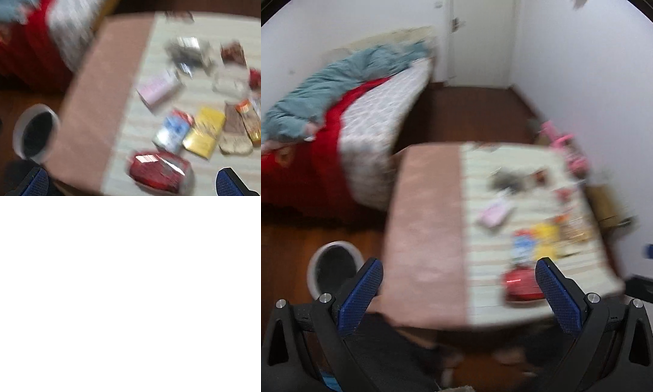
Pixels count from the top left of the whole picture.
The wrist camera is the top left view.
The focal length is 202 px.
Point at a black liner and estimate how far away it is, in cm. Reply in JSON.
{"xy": [35, 133], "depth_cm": 89.1}
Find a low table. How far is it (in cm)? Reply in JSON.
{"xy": [98, 98], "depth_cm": 54.5}
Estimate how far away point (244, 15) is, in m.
1.13
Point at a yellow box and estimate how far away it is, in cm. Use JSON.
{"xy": [204, 133], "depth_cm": 39.7}
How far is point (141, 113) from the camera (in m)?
0.48
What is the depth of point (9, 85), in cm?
153.3
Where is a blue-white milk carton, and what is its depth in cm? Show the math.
Pixel: (173, 131)
Edge pixels: (161, 125), (185, 137)
Size in pixels = sqrt((185 - 161)^2 + (137 - 125)^2) = 27 px
Actual size ≈ 5.5 cm
Distance = focal length * actual size / size in pixels = 202 * 5.5 / 27 = 41.1 cm
